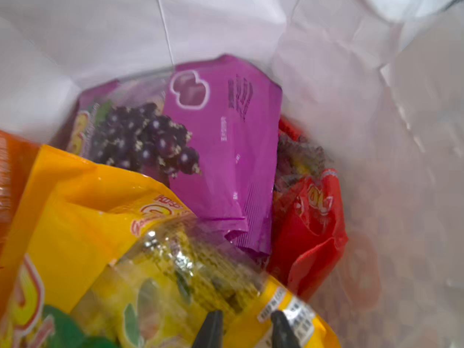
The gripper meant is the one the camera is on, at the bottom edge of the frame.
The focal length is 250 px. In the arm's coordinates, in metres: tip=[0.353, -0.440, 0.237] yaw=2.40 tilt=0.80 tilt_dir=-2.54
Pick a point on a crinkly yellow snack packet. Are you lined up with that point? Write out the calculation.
Crinkly yellow snack packet: at (197, 273)
Spot straight below the gripper: (243, 326)
Gap right in the image ≈ -0.018 m
Gap up in the image ≈ 0.018 m
Image right, in the arm's axes = (cos(yaw), sin(yaw)) = (cos(2.40), sin(2.40)) = (-0.737, 0.675)
Image up, in the arm's axes = (-sin(yaw), cos(yaw)) = (-0.675, -0.737)
Move = gap right × image right + gap up × image up = -0.018 × (-0.737, 0.675) + 0.018 × (-0.675, -0.737) = (0.001, -0.025) m
Goal = tip + move = (0.353, -0.440) + (0.001, -0.025) = (0.354, -0.465) m
Length of the move = √(0.001² + (-0.025)²) = 0.025 m
Lined up (within 0.02 m)? 0.025 ≥ 0.02, so no
